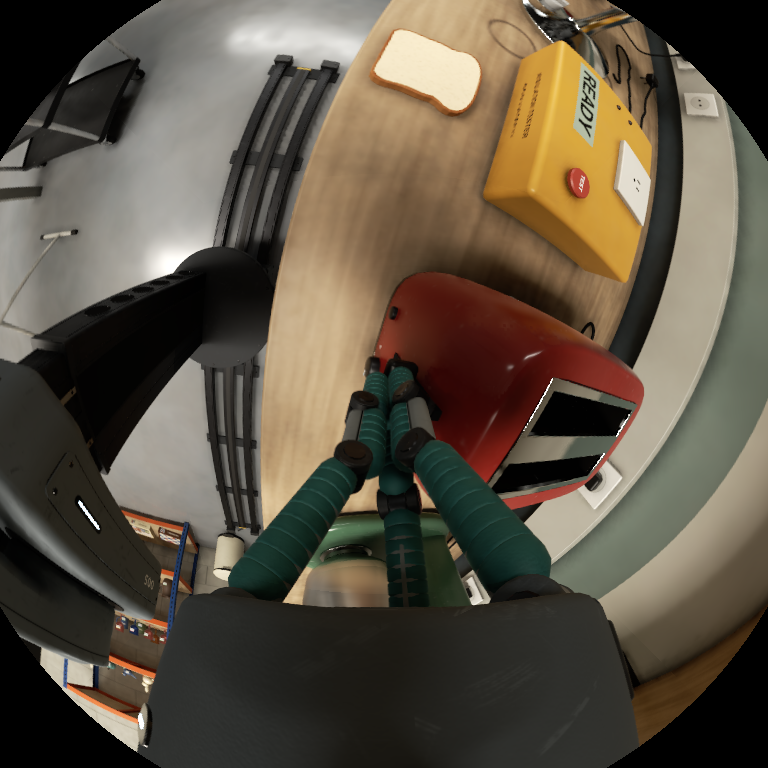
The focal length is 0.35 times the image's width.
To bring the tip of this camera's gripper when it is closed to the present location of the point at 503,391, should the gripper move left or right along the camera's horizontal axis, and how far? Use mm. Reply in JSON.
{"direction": "right", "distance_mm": 56}

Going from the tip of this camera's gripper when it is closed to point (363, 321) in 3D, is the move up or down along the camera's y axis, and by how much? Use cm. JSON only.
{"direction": "up", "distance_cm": 7.3}

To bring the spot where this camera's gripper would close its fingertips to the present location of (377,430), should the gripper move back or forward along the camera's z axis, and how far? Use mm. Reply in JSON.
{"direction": "back", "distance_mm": 51}

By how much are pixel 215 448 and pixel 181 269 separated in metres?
1.00

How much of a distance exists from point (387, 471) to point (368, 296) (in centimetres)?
20.7

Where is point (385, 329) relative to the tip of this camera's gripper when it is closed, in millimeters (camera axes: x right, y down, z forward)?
(-3, -60, 98)

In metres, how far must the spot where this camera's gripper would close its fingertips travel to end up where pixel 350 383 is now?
0.16

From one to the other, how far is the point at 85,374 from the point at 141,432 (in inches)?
54.58

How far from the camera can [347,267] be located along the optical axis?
25.0 centimetres

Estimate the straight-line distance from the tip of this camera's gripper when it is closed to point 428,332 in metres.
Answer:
0.05

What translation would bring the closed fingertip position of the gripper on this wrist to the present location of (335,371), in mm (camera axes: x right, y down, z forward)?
(-60, -20, 139)

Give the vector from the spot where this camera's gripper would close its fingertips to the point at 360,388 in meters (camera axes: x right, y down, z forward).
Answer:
(-0.033, 0.000, 0.159)

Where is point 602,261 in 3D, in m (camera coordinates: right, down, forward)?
(0.259, -0.145, 0.218)

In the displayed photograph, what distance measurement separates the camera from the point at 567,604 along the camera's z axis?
0.80 inches

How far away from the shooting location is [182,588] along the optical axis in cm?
126.7

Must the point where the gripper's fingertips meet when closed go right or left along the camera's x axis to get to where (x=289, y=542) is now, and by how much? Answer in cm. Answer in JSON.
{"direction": "left", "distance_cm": 2.9}

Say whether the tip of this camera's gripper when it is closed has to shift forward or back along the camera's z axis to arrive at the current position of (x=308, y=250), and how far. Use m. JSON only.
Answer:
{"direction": "forward", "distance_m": 0.065}

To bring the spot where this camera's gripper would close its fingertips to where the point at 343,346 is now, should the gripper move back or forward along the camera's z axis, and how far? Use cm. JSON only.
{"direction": "forward", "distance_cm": 12.6}

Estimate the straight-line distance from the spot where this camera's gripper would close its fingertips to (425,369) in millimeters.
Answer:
32

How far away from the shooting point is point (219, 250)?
0.66m
